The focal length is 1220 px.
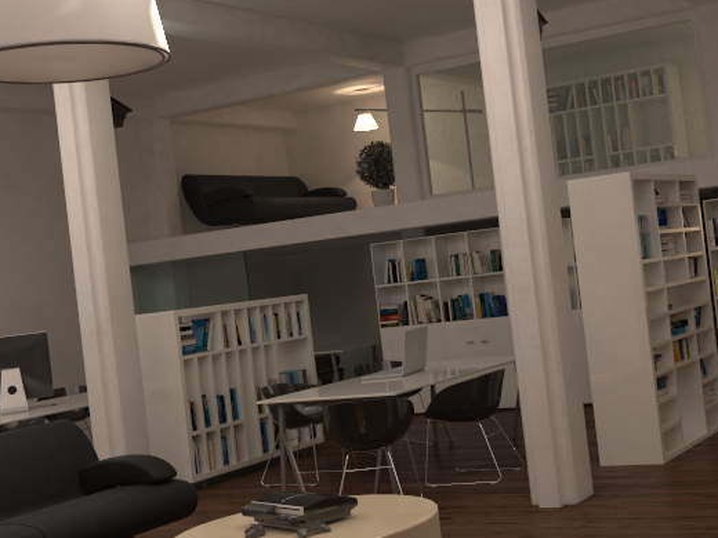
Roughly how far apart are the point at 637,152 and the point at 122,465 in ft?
28.8

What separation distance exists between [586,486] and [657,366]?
217 cm

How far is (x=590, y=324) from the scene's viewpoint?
11338 millimetres

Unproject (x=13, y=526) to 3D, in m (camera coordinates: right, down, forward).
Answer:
(-2.36, 1.77, 8.76)

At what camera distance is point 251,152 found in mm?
22925

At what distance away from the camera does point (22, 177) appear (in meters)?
18.4

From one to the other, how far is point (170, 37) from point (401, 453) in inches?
239

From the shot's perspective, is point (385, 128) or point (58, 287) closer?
point (58, 287)

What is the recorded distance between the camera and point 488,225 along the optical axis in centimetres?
1713

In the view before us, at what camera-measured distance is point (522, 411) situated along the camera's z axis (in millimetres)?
9945

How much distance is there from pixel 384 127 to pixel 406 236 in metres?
5.19

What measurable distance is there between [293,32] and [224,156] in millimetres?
7039

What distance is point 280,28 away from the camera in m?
15.2

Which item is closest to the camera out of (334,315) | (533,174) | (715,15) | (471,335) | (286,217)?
(533,174)

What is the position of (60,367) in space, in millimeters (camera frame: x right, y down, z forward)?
(-4353, 1445, 18615)

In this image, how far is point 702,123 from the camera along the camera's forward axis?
15515 mm

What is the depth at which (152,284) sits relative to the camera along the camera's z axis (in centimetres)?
1986

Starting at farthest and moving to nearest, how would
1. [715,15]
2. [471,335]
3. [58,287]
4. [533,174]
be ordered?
[58,287] → [471,335] → [715,15] → [533,174]

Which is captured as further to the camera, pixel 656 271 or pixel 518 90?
pixel 656 271

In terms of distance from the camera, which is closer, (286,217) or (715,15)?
(715,15)

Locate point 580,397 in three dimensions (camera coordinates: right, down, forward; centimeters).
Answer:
(183, 107, 1001)

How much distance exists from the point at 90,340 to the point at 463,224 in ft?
21.5

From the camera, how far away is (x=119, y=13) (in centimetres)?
790
